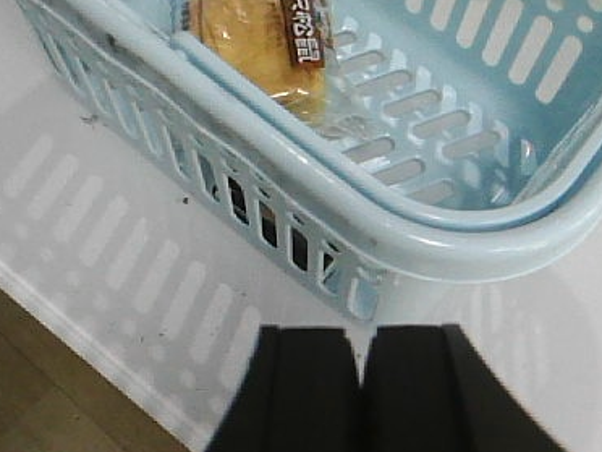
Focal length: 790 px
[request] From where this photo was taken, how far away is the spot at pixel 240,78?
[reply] Roughly 10.0 inches.
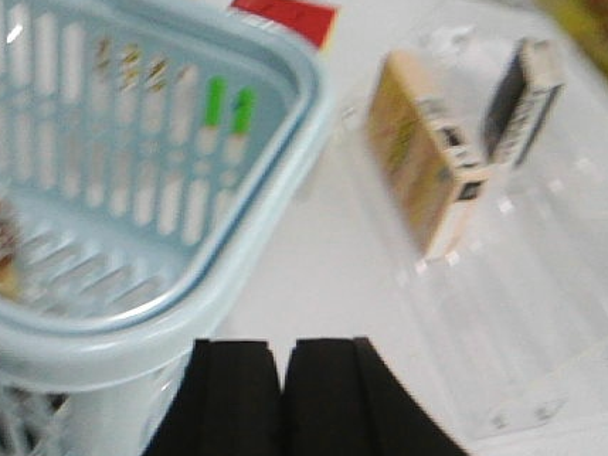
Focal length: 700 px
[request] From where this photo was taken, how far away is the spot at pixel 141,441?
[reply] Roughly 13.9 inches.
